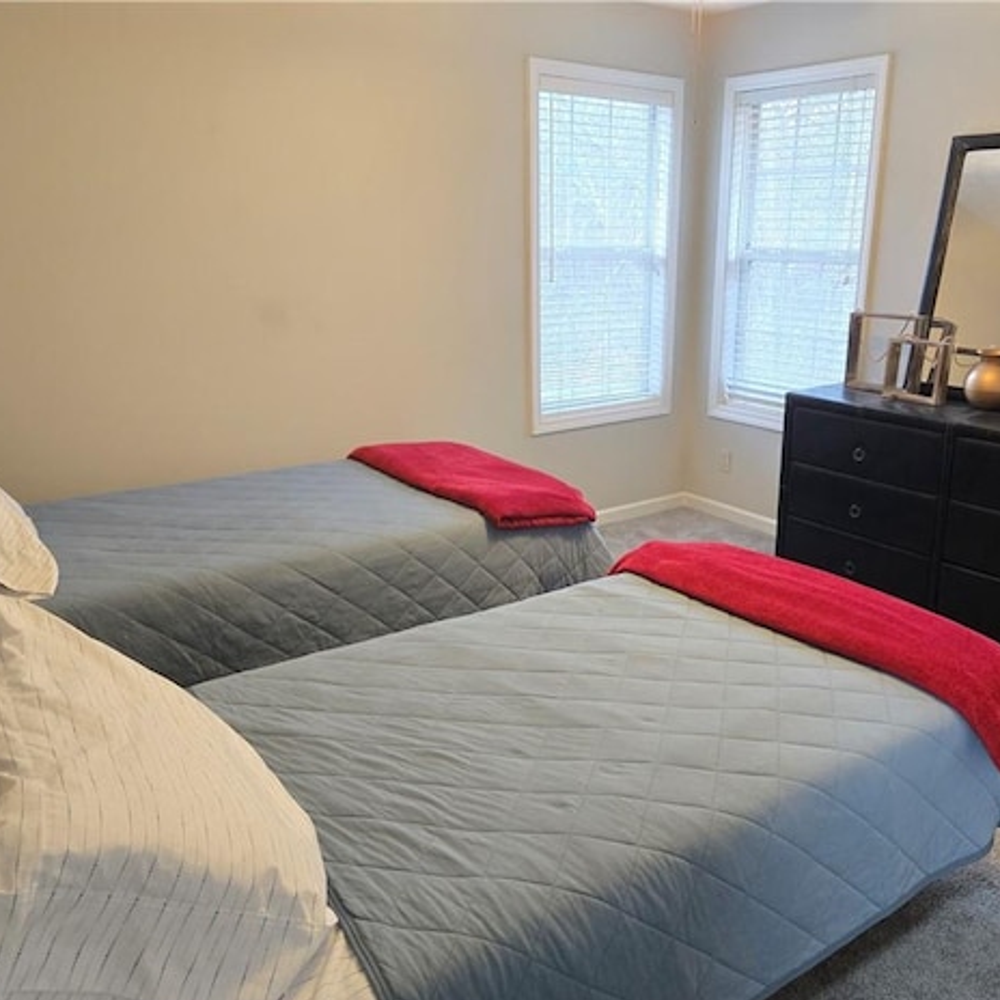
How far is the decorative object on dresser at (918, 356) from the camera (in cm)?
356.6
